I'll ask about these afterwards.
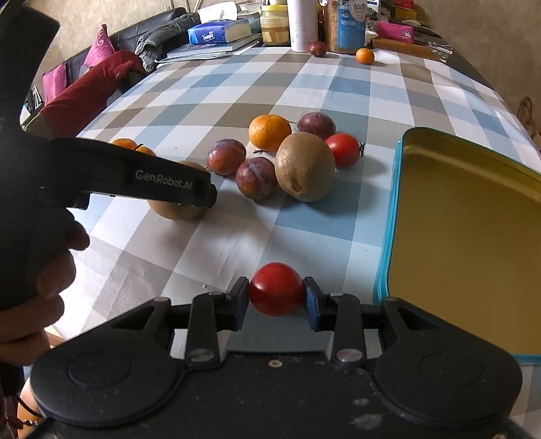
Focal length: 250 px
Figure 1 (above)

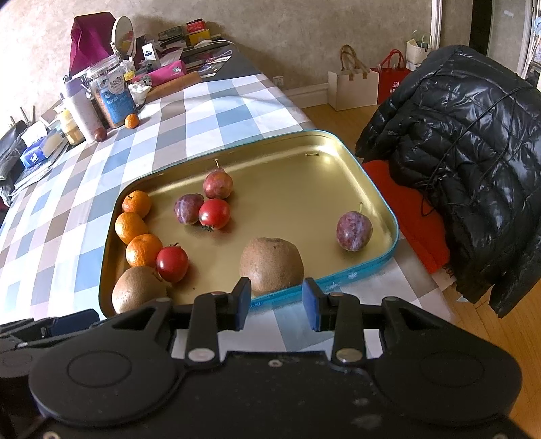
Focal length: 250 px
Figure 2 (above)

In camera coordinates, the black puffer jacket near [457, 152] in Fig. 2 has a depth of 20.0 inches.
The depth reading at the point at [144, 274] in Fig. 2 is 8.2 inches.
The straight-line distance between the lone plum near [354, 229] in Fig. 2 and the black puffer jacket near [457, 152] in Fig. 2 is 20.3 inches.
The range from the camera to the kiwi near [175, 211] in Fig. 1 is 7.6 inches.
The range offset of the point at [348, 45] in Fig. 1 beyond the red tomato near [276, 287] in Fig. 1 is 12.6 inches.
